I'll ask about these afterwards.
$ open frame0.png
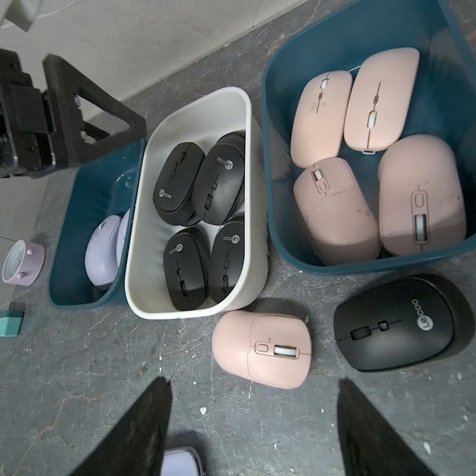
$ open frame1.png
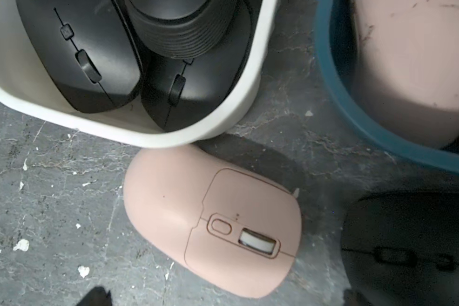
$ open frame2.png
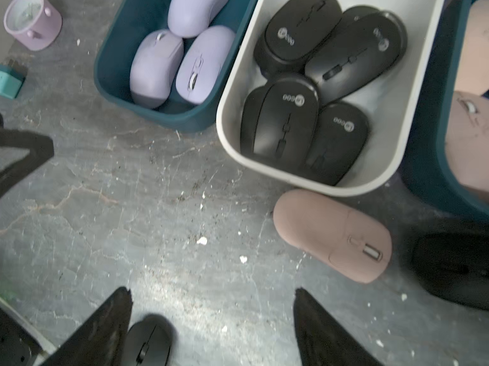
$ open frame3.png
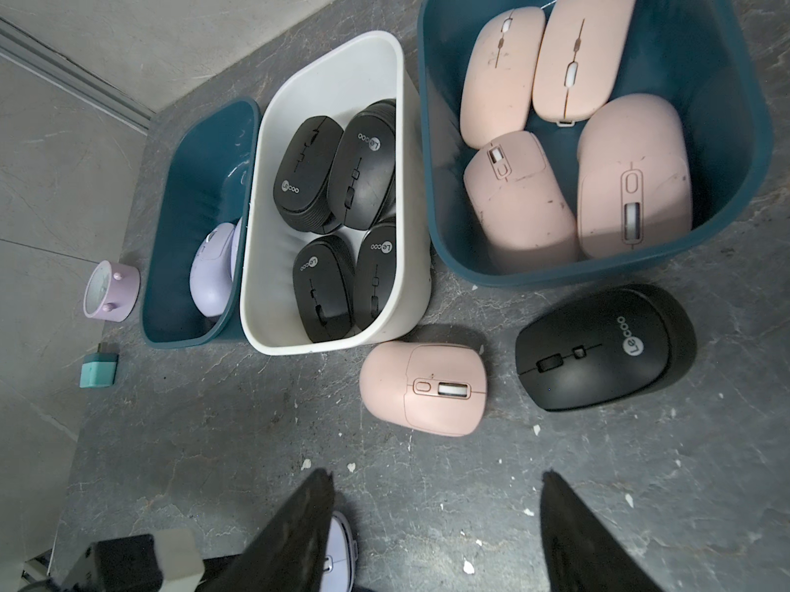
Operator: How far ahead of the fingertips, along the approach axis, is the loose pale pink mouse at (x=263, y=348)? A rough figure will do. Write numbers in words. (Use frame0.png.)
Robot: one hundred eight millimetres
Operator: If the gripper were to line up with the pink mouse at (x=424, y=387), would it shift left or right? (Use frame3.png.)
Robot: left
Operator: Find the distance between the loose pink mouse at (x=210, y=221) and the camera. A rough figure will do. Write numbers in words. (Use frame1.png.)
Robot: one hundred fifty-seven millimetres
